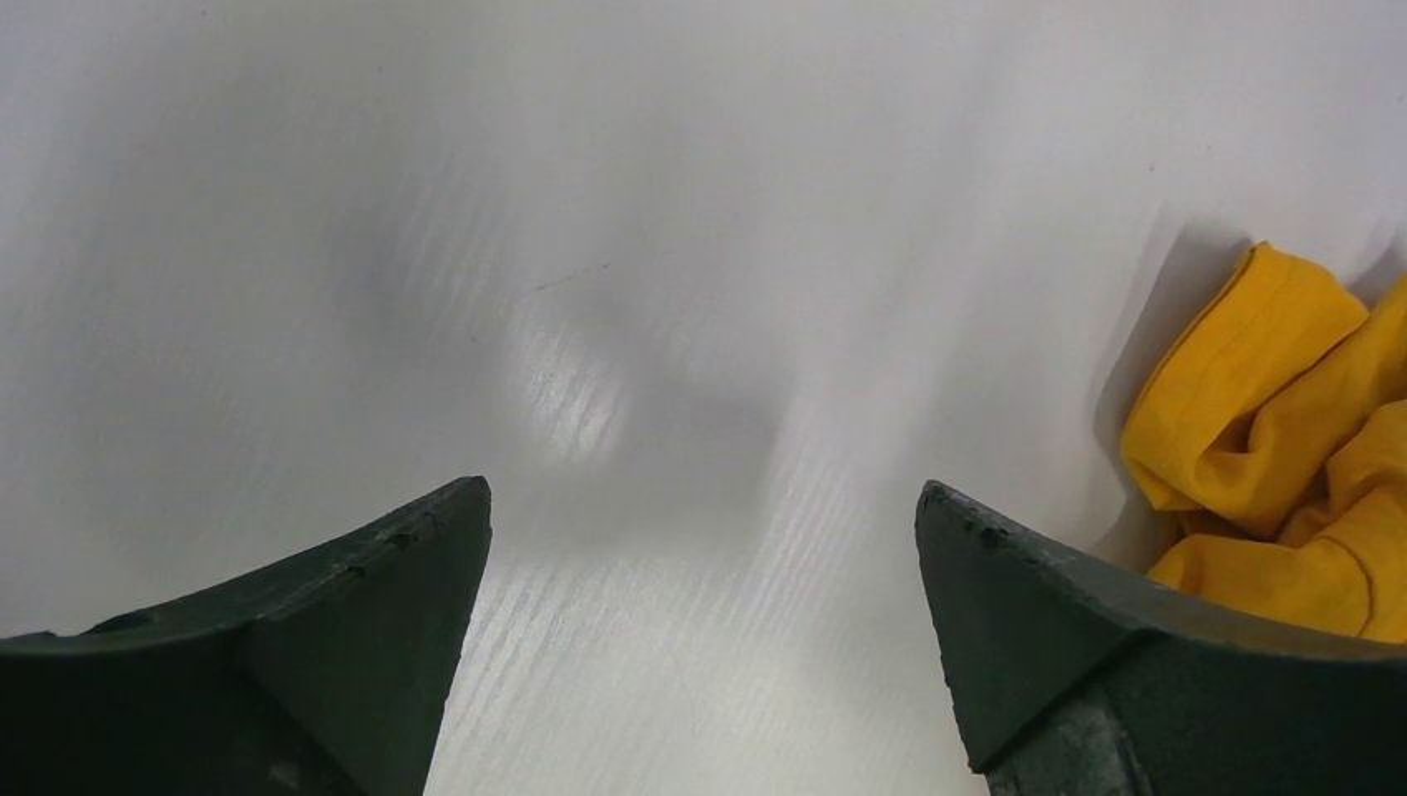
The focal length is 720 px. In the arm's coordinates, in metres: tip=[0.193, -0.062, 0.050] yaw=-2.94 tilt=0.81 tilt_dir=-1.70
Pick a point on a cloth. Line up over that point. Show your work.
Cloth: at (1268, 418)
Where the gripper would land: (634, 442)
Offset right in the picture ≈ 0.229 m
Offset up in the picture ≈ -0.003 m
Picture right, in the arm's axes = (cos(yaw), sin(yaw)) = (cos(-2.94), sin(-2.94)) = (-0.980, -0.200)
Picture up, in the arm's axes = (-sin(yaw), cos(yaw)) = (0.200, -0.980)
Move = offset right · picture right + offset up · picture up = 0.229 · (-0.980, -0.200) + (-0.003) · (0.200, -0.980) = (-0.225, -0.043) m
New position = tip + move = (0.193, -0.062) + (-0.225, -0.043) = (-0.032, -0.105) m
Length of the move = √((-0.225)² + (-0.043)²) = 0.229 m
Lined up before moving (within 0.02 m)? 0.229 ≥ 0.02, so no
